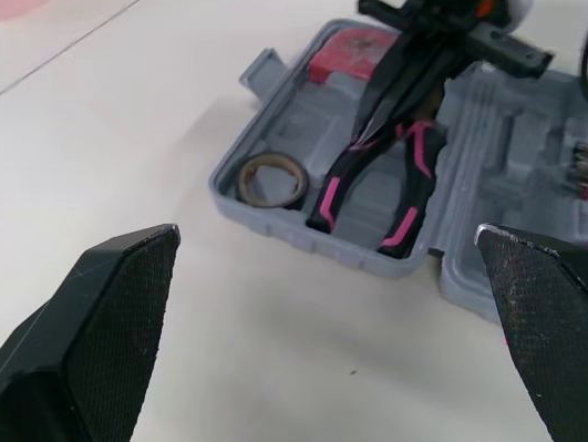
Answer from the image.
What's the distance from my viewpoint to point (x=499, y=192)? (Unit: centimeters) Number only.
25.3
In terms of distance from the camera, does point (x=141, y=352) exceed point (x=371, y=441)? Return a boolean.
False
Any idea how far point (x=388, y=197) is from point (x=456, y=45)? (Unit: centimeters) Number only.
9.0
How far away from the viewer does point (x=446, y=153) sit? (Unit: centimeters) Number only.
26.3
